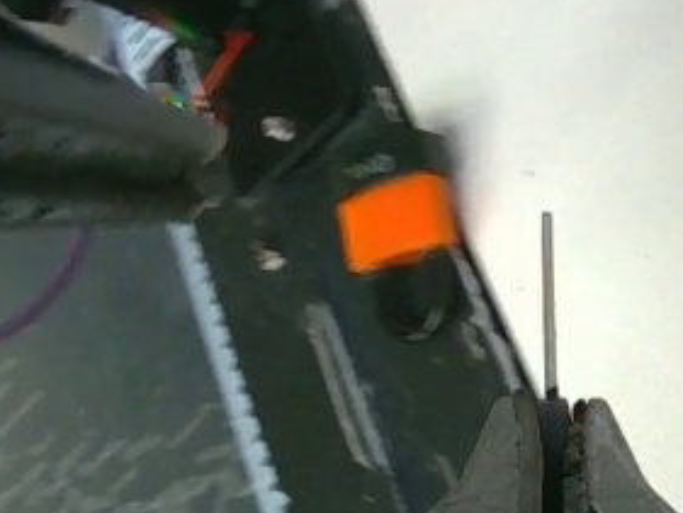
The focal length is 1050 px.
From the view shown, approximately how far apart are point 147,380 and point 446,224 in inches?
6.89

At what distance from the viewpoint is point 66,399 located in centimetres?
52.7

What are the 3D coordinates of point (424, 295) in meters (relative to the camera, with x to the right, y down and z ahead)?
(0.031, 0.014, 0.386)

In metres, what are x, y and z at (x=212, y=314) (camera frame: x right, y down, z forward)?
(-0.051, 0.025, 0.465)

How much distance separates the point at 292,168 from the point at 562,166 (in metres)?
0.127

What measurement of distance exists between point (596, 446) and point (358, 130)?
318 mm

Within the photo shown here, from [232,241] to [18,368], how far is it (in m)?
0.159

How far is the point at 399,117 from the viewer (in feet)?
1.361

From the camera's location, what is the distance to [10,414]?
556 millimetres

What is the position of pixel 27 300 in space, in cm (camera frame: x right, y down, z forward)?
(-15.0, 2.3, 56.3)

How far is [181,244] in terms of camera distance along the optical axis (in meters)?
0.488

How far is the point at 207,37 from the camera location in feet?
1.535

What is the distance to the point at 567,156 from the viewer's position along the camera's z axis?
357mm

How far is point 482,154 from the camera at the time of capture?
0.384 m

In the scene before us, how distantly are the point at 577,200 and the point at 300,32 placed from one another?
0.153 m

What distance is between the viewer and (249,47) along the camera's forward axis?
467mm

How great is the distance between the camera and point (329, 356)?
413 millimetres
